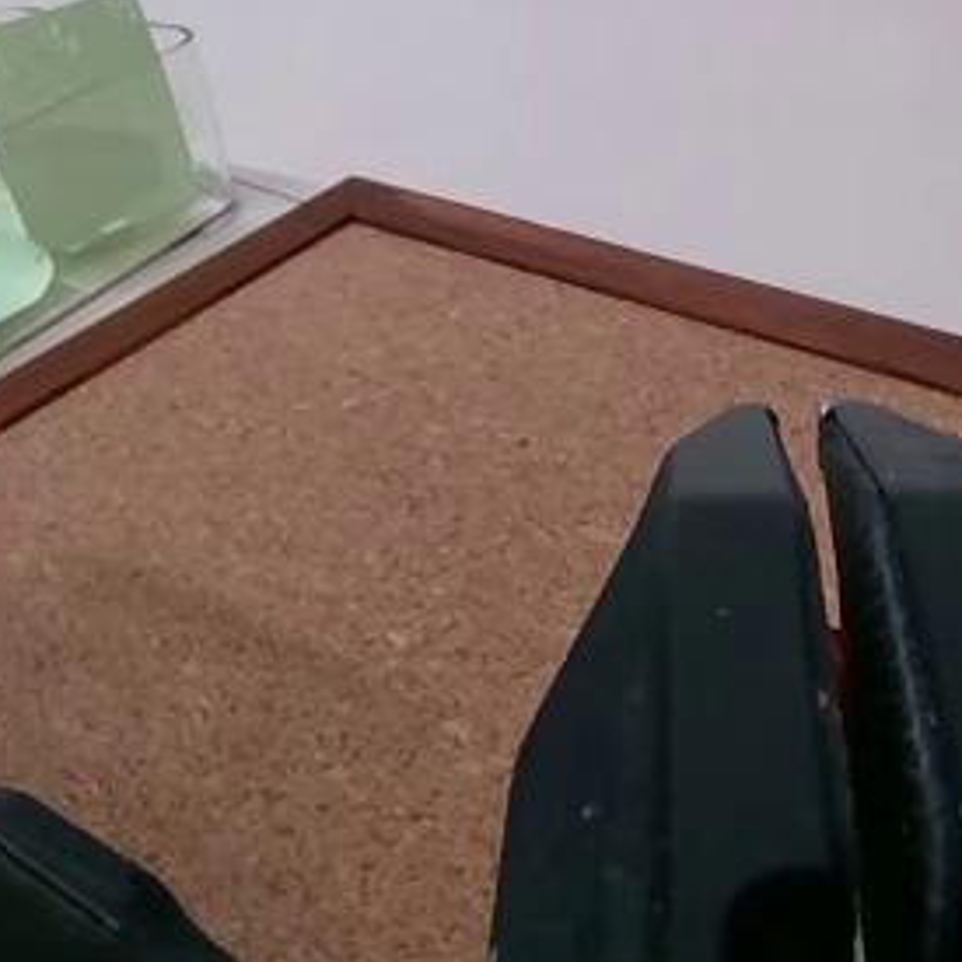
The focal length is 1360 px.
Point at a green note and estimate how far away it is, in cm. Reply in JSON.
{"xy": [68, 89], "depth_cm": 35.2}
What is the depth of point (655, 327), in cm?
31.1
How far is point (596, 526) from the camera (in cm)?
25.6
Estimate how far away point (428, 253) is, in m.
0.353
